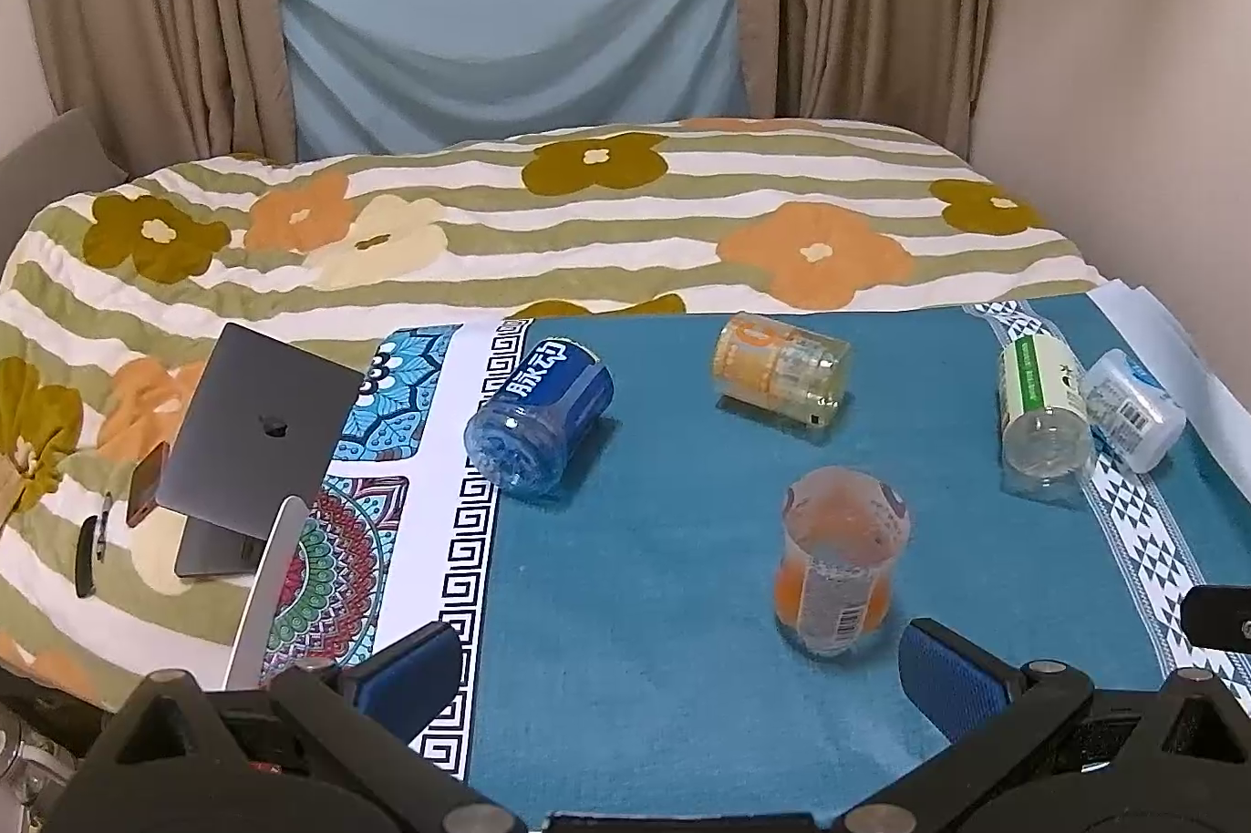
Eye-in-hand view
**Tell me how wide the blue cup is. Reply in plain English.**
That'd be about 5.7 centimeters.

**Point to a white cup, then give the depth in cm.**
[1134, 408], 38.9 centimeters

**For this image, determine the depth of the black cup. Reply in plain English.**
I don't see a black cup.

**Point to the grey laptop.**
[248, 440]

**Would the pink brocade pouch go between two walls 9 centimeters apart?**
I can't answer that: there isn't a pink brocade pouch in the photo.

